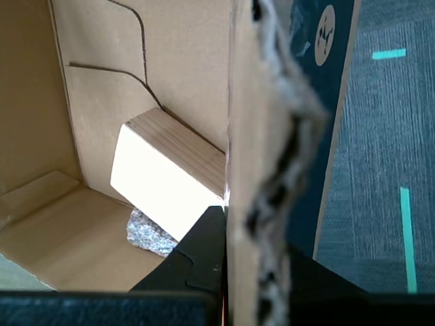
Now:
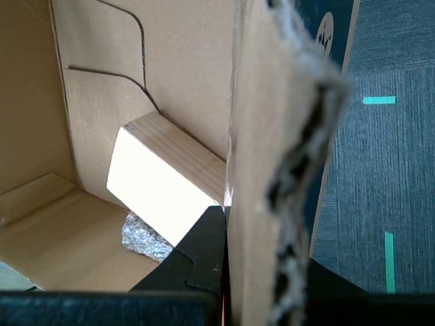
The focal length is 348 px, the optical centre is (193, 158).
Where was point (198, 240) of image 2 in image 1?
on the gripper
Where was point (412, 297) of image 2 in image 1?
on the gripper
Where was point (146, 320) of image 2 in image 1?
on the gripper
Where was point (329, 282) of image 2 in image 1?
on the gripper
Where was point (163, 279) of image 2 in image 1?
on the gripper
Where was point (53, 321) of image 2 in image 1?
on the gripper
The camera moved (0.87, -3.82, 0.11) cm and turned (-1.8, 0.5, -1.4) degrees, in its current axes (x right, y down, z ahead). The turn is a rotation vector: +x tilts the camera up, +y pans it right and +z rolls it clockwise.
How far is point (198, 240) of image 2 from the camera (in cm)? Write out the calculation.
Same point in image 1: it moves with the camera, so can't triangulate
Depth by eye: about 7.8 cm
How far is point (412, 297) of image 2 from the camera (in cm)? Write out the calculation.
Same point in image 1: it moves with the camera, so can't triangulate
Depth by eye: about 3.5 cm
